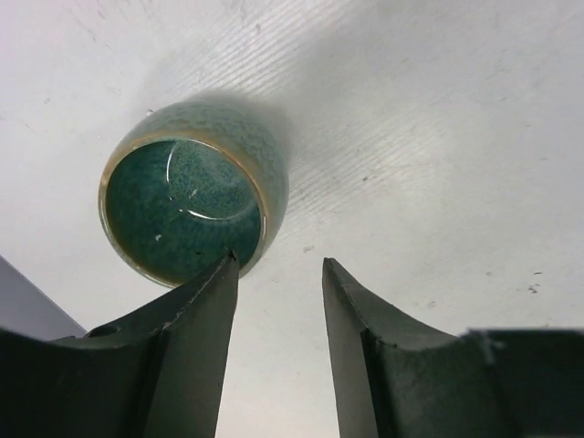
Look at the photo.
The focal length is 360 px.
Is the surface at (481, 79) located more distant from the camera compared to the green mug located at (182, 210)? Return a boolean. False
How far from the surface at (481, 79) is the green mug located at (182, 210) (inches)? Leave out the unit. 8.8
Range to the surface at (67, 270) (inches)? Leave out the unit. 12.2
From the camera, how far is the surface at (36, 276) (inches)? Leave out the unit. 12.4
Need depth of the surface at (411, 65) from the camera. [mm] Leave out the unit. 228
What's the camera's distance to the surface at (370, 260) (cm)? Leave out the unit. 29.1
